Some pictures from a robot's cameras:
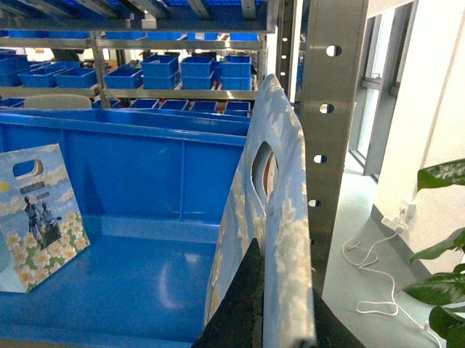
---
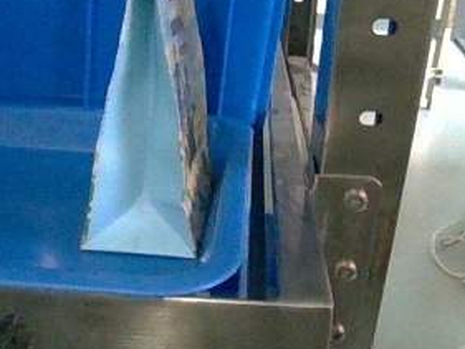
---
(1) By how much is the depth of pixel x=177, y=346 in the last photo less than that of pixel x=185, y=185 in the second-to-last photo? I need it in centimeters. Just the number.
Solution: 20.0
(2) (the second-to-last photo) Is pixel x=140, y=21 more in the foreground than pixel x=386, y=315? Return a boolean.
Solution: True
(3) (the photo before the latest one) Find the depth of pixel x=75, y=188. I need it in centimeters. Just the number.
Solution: 47.9
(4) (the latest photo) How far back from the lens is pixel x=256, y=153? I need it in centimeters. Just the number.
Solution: 46.9
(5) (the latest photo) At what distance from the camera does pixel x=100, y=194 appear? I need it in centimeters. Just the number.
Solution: 32.0
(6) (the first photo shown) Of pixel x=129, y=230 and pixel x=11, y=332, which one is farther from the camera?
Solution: pixel x=129, y=230
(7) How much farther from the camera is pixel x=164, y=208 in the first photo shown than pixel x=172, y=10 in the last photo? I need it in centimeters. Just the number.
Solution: 14.6
